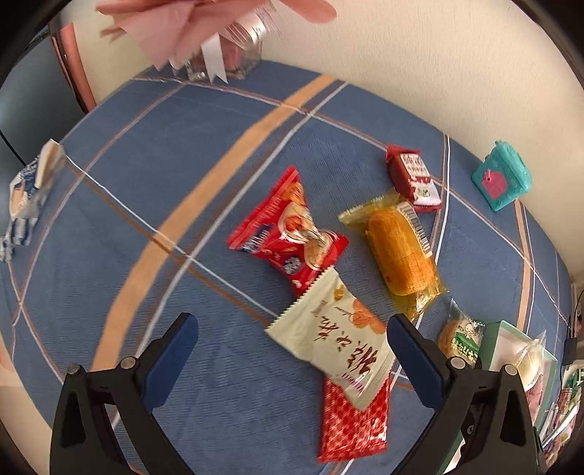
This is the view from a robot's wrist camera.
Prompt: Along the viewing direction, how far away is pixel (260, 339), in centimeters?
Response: roughly 16 cm

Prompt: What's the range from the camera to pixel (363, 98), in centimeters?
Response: roughly 29 cm

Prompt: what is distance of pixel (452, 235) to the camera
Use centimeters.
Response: roughly 21 cm

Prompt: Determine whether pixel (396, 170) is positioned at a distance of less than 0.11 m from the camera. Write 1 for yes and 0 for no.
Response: 0

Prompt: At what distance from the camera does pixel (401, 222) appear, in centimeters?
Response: roughly 16 cm

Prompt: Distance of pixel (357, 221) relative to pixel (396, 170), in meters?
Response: roughly 0.09 m

